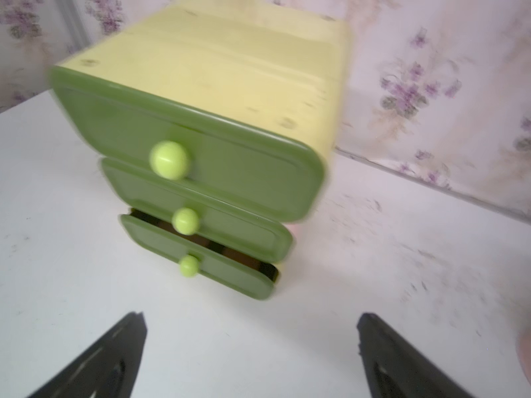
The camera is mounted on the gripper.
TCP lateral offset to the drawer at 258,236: 0.4 inches right
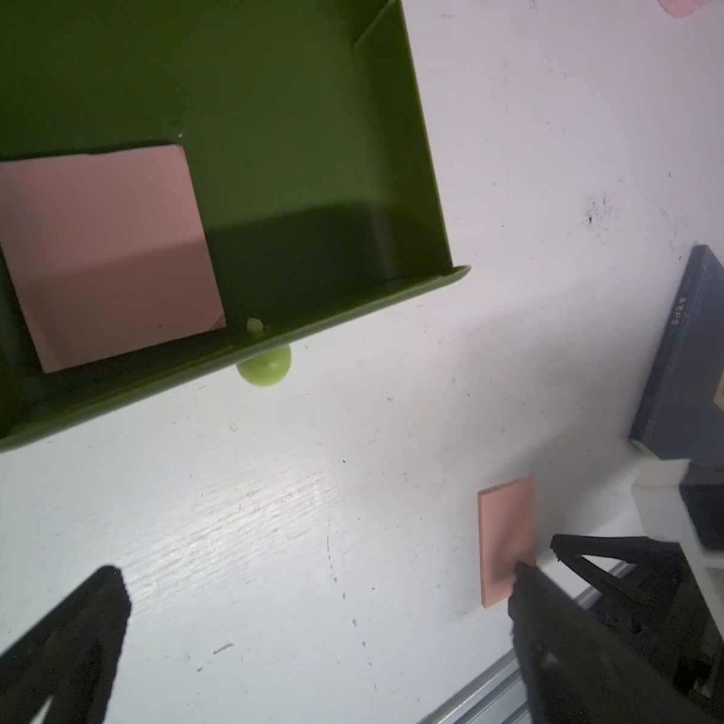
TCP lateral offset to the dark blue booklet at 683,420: 12.6 inches right
